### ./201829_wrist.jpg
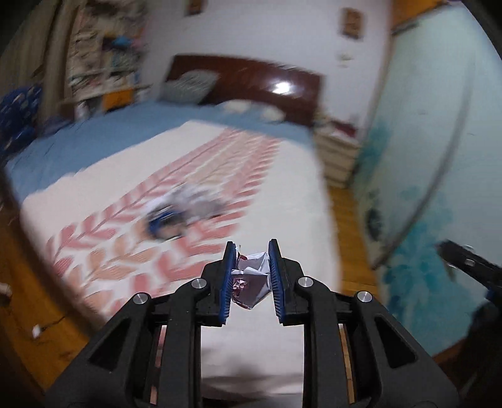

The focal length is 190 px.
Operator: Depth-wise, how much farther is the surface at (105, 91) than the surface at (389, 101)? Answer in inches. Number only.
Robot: 10.3
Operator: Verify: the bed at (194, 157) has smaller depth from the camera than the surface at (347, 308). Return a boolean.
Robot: false
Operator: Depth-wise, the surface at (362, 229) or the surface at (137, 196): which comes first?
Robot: surface at (137, 196)
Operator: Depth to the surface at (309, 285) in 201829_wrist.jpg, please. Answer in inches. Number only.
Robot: 3.0
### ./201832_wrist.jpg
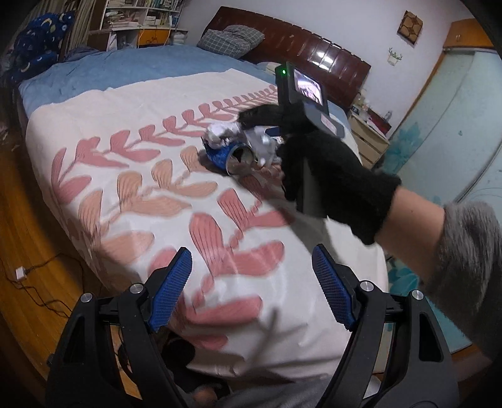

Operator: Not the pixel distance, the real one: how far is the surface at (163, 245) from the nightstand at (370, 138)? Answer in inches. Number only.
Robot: 78.1
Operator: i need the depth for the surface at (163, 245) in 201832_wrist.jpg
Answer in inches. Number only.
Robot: 6.4
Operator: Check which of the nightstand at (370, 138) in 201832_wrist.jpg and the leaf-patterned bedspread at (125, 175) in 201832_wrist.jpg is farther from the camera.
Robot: nightstand
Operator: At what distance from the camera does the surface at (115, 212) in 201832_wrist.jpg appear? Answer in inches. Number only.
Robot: 6.5
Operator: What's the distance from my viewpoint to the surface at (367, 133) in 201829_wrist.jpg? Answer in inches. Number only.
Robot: 70.6
